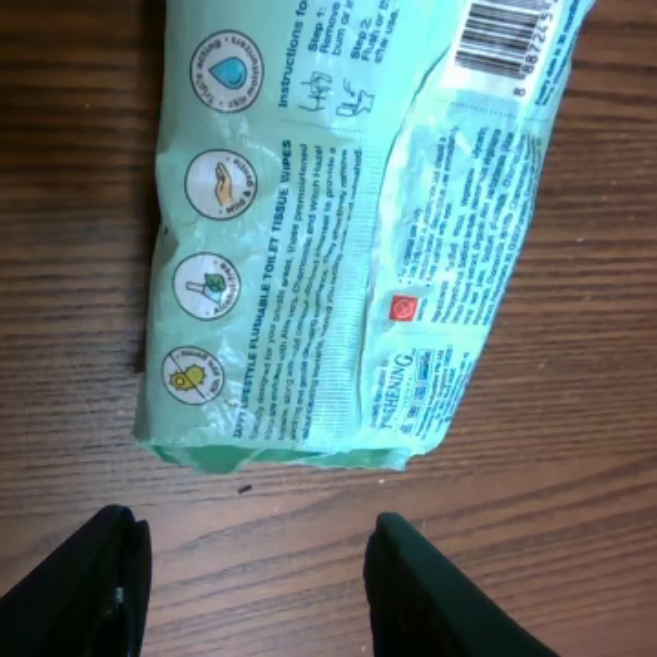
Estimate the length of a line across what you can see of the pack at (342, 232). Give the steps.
Physical size ≈ 7.3 cm
Endpoints: (161, 219), (522, 245)
Size in the image = sqrt((522 - 161)^2 + (245 - 219)^2) = 362 px
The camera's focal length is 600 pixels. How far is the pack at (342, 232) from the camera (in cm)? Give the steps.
Distance = focal length * physical size / size in the image = 600 * 7.3 / 362 = 12.1 cm
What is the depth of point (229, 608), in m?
0.20
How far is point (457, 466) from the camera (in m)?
0.18
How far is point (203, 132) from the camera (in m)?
0.10
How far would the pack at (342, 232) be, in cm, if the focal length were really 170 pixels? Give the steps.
Distance = focal length * physical size / size in the image = 170 * 7.3 / 362 = 3.4 cm
